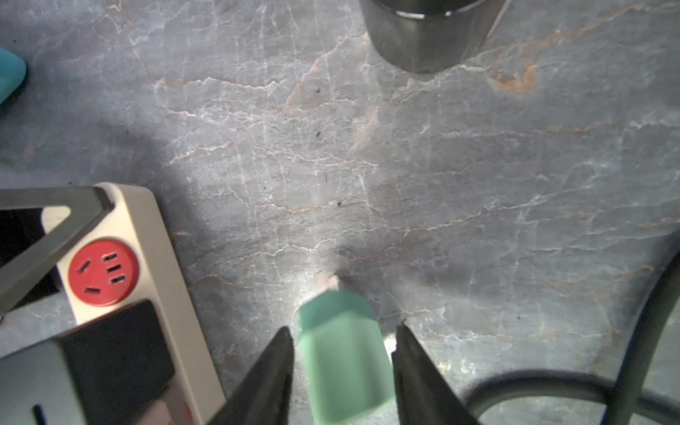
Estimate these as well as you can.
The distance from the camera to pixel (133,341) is 0.123m.
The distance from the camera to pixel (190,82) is 0.166m.
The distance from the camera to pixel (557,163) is 0.117m.
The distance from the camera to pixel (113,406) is 0.104m.
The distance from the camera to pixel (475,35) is 0.103m.
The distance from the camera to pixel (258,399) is 0.066m.
